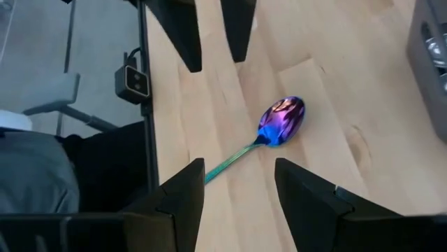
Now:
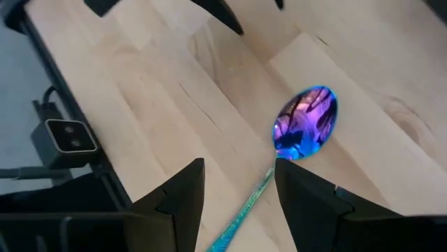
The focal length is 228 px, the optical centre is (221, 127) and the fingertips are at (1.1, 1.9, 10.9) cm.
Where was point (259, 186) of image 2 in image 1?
[236, 155]
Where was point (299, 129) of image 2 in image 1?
[272, 123]
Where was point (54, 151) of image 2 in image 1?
[123, 85]
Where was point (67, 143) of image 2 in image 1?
[132, 84]
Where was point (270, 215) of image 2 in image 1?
[235, 178]
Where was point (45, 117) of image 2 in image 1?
[126, 64]
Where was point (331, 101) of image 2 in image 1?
[302, 111]
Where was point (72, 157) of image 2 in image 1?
[133, 94]
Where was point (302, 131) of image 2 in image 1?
[273, 125]
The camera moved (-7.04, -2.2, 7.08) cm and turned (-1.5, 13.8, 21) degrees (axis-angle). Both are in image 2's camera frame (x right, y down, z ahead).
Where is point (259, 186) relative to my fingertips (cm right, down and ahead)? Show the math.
Match in image 1: (236, 155)
Lens distortion: small
Without the rotation = (236, 155) rotated by (1.5, -13.8, -21) degrees = (190, 152)
Shift in x = 190 - 259 = -69 px
Pixels from centre = 190 - 221 = -31 px
Depth = (focal length · move right - pixels from centre · move ahead) / shift = (228 · (-7.04) - (-31) · 7.08) / (-69) = (-1605.12 - (-219.48)) / (-69) = -1385.64 / (-69) = 20.1 cm
Right of the camera = (x - centre x) · depth / focal length = (259 - 221) · 20.1 / 228 = 3.4 cm
Down from the camera = (y - centre y) · depth / focal length = (186 - 127) · 20.1 / 228 = 5.2 cm
Offset = (right, down, depth) - fingertips = (3.4, 5.2, 20.1) - (1.1, 1.9, 10.9) = (2.3, 3.3, 9.2) cm
Is that point where the fingertips would close? no
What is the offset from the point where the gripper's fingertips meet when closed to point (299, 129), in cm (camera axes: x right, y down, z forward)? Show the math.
Match in image 1: (272, 123)
Lens distortion: small
Without the rotation = (272, 123) rotated by (1.5, -13.8, -21) degrees = (212, 110)
Shift in x = 212 - 299 = -87 px
Pixels from centre = 212 - 221 = -9 px
Depth = (focal length · move right - pixels from centre · move ahead) / shift = (228 · (-7.04) - (-9) · 7.08) / (-87) = (-1605.12 - (-63.72)) / (-87) = -1541.4 / (-87) = 17.7 cm
Right of the camera = (x - centre x) · depth / focal length = (299 - 221) · 17.7 / 228 = 6.1 cm
Down from the camera = (y - centre y) · depth / focal length = (129 - 127) · 17.7 / 228 = 0.2 cm
Offset = (right, down, depth) - fingertips = (6.1, 0.2, 17.7) - (1.1, 1.9, 10.9) = (5.0, -1.7, 6.8) cm
Is that point where the fingertips would close? no
